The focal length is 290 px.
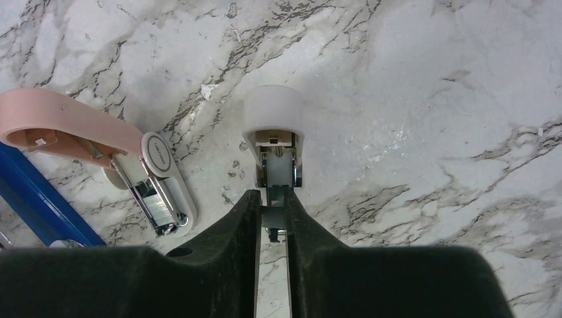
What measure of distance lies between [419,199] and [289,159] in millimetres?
89

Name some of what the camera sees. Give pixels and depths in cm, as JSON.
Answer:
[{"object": "blue stapler", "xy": [40, 199], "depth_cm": 17.2}]

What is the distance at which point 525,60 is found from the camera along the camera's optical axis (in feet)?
0.499

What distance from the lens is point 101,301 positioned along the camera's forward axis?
0.030 m

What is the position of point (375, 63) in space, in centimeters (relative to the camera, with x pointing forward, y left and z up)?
(15.4, -5.0, 5.2)

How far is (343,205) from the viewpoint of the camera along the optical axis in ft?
0.584

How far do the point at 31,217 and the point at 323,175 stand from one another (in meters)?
0.175

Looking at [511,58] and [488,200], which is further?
[488,200]

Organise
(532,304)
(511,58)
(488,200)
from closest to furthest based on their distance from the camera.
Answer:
(511,58) < (488,200) < (532,304)

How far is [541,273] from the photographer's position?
0.188 meters

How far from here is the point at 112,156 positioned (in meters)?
0.148

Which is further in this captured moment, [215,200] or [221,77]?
[215,200]

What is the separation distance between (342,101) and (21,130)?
14.2 centimetres

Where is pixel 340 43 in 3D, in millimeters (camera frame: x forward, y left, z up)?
(152, -31, 62)

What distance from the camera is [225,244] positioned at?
0.079 meters

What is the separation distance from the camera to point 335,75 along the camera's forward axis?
0.157 m

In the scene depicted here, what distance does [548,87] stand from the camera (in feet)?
0.510

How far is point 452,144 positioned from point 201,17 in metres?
0.157
